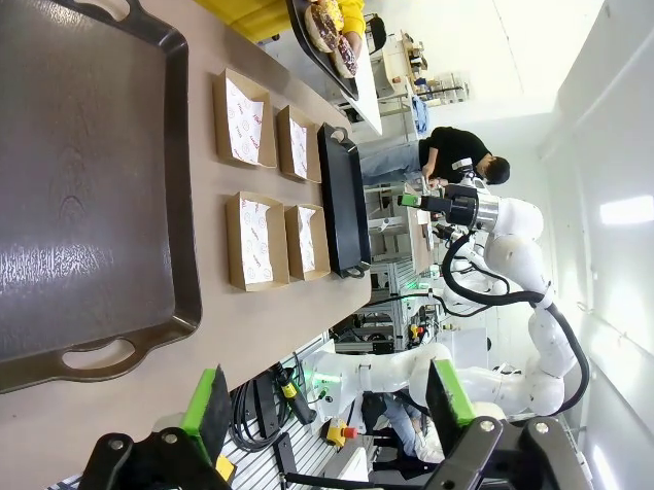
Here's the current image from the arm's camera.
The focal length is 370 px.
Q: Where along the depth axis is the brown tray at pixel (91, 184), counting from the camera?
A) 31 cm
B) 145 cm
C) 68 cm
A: A
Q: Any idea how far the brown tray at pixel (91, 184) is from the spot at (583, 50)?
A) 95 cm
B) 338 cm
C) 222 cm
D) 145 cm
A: B
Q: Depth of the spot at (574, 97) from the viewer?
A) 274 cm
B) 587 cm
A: A
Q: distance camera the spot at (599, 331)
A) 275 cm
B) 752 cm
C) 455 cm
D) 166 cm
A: A
